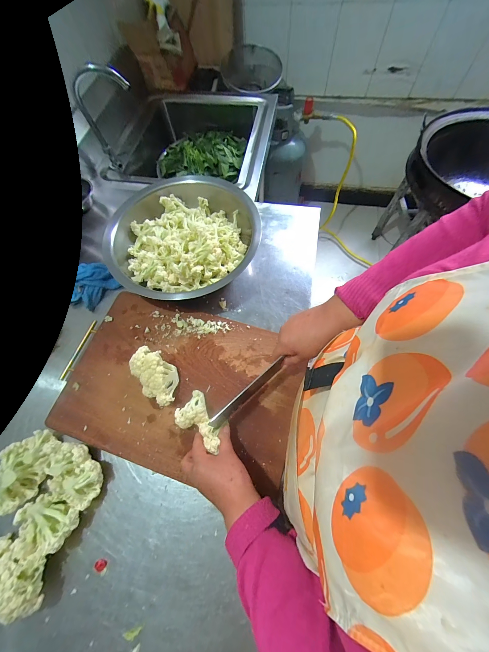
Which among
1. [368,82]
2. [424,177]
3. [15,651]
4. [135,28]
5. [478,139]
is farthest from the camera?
[368,82]

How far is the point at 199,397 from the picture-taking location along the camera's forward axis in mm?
478

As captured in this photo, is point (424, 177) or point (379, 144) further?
point (379, 144)

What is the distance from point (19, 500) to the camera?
0.434 meters

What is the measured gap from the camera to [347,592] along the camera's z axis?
14.6 centimetres

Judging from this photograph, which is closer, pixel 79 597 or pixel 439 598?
pixel 439 598

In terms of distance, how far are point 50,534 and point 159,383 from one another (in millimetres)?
292

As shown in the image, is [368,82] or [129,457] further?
[368,82]

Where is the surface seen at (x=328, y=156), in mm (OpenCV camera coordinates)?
(503, -1020, 1484)

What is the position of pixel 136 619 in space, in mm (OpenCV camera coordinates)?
(-172, 466, 392)

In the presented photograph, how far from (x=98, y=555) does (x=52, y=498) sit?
0.127 m

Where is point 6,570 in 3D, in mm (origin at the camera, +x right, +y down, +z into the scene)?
(-356, 366, 369)

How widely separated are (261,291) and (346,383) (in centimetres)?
43.3

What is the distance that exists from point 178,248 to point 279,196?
3.655 feet

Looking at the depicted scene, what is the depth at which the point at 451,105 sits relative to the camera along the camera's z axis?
4.205 ft

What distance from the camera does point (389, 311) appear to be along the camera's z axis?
0.224 m

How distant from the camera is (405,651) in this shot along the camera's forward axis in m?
0.114

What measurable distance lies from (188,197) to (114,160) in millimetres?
352

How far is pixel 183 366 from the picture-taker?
52.1cm

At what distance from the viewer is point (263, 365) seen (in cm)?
51.7

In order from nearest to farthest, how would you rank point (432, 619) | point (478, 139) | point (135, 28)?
1. point (432, 619)
2. point (135, 28)
3. point (478, 139)

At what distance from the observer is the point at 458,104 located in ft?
4.208

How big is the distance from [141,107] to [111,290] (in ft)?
2.527
